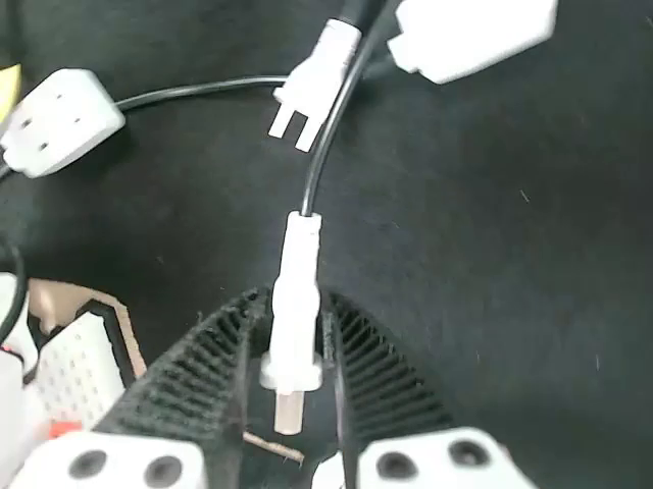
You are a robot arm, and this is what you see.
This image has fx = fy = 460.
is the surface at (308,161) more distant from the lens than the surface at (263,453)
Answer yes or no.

No

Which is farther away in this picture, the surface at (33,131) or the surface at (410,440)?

surface at (33,131)

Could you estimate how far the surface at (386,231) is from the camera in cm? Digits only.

22.2

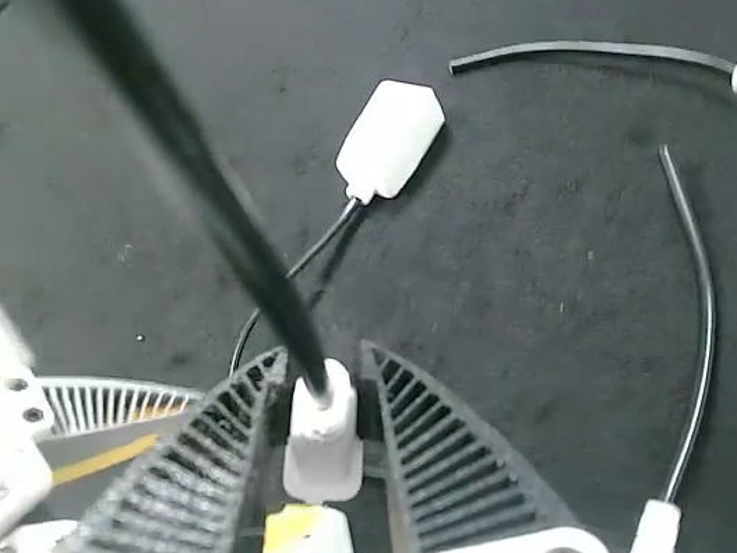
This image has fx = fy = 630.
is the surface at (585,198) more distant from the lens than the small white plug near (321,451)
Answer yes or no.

Yes

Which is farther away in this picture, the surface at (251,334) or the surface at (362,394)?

surface at (251,334)

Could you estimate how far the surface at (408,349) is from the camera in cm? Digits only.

24.7

